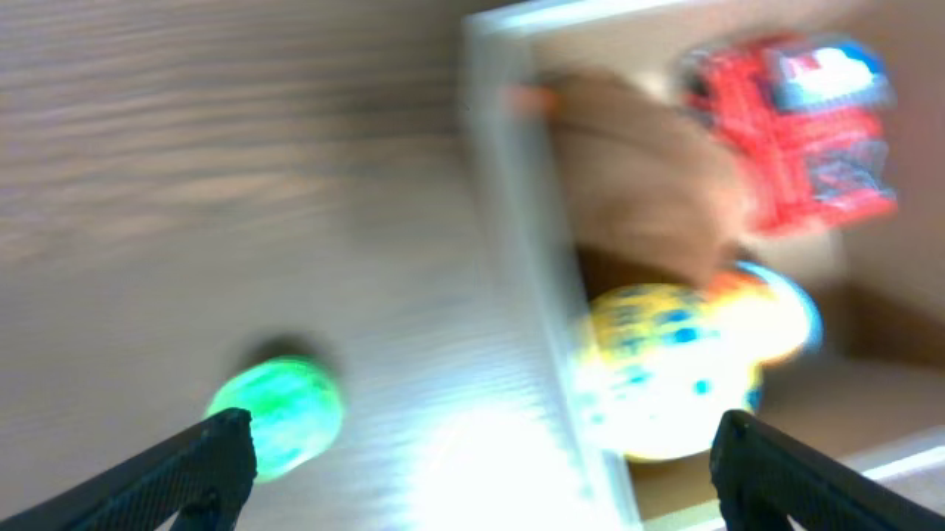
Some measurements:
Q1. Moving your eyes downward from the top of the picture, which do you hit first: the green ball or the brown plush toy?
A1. the brown plush toy

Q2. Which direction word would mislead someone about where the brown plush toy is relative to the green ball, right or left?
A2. left

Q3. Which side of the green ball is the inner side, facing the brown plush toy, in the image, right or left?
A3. right

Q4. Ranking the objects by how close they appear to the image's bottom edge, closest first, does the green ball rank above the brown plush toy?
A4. yes

